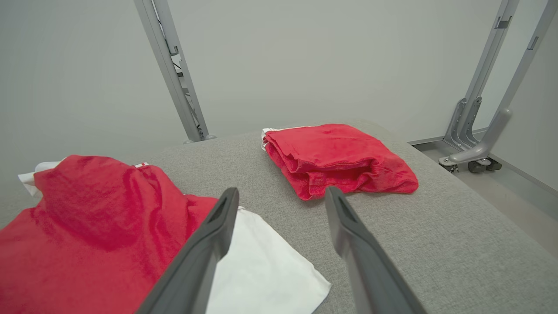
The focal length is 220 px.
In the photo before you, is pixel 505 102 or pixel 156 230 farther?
pixel 505 102

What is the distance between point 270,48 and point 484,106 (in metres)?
0.903

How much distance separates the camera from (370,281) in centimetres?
6.3

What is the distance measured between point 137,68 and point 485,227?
29.33 inches

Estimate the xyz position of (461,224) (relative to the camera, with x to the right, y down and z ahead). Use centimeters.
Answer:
(19.9, 7.2, 23.1)

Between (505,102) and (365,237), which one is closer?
(365,237)

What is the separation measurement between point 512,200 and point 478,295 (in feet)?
2.741

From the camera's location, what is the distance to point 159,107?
24.30 inches

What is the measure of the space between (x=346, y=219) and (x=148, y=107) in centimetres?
68.3

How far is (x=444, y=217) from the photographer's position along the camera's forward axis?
0.788ft

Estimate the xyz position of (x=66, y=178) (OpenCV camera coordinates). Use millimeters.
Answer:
(-229, 21, 222)

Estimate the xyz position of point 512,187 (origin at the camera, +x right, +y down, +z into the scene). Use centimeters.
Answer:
(85.5, 10.5, 75.8)

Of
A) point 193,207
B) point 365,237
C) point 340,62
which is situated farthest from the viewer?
point 340,62

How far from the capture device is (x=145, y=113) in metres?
0.616

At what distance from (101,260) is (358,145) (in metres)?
0.305

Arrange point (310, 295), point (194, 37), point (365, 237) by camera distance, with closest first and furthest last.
point (365, 237) < point (310, 295) < point (194, 37)

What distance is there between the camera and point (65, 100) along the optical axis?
1.799ft

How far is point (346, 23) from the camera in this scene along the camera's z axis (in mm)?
596

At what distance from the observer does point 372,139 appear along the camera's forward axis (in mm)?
309

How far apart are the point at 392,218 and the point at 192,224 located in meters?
0.214

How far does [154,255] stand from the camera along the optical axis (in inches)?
7.44

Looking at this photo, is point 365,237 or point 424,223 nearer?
point 365,237

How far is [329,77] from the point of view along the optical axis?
0.679m
